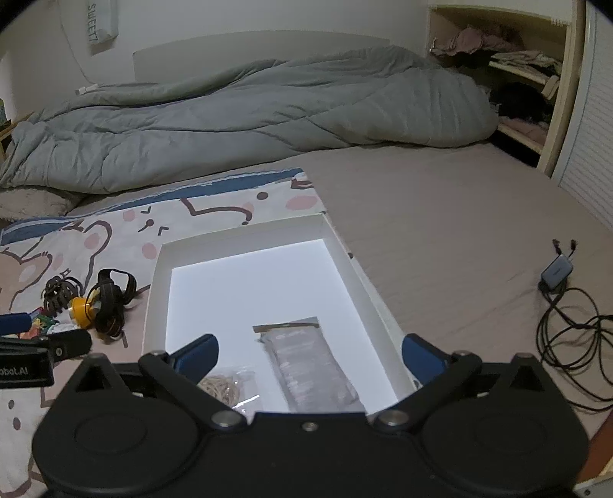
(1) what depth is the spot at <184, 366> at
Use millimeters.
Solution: approx. 95 mm
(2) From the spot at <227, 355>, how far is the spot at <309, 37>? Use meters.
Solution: approx. 1.233 m
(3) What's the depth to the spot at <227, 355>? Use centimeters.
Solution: approx. 31.7 cm
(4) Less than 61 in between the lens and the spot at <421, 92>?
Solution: yes
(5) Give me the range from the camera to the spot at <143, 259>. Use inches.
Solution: approx. 17.6 in
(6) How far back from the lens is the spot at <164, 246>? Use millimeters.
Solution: approx. 401 mm
